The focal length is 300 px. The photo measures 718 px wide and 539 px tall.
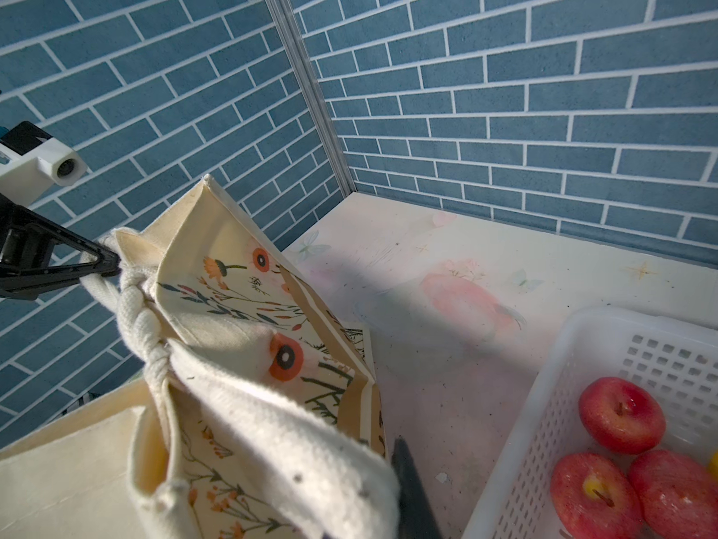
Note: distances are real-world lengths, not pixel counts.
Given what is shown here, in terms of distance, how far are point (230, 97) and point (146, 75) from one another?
14.3cm

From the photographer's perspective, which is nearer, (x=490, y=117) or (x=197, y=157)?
(x=490, y=117)

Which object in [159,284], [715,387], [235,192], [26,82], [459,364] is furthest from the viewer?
[235,192]

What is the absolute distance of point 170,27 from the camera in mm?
580

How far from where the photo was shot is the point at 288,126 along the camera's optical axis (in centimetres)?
76.9

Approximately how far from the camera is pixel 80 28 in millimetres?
513

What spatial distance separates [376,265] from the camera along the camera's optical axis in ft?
2.02

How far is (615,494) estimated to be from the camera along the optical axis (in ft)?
0.71

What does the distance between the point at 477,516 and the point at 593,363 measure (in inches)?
7.35

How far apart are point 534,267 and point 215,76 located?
2.277 ft

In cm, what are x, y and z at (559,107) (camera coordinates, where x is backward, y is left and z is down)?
(-42.2, -28.6, -21.5)

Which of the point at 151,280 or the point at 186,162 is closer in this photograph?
the point at 151,280

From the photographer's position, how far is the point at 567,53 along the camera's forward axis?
0.38 m

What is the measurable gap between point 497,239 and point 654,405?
340 mm

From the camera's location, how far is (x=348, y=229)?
29.61 inches

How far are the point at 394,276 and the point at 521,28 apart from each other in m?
0.39

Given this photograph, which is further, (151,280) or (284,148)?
(284,148)

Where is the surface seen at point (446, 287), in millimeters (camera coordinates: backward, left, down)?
(-509, -152, 30)

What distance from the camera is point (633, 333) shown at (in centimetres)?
26.0

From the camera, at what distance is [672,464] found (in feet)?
0.70

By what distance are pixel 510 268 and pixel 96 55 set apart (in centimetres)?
74.4

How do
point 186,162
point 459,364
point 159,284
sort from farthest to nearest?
point 186,162, point 459,364, point 159,284

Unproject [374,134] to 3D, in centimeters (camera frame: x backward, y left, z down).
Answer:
(-72.8, -3.9, -29.7)
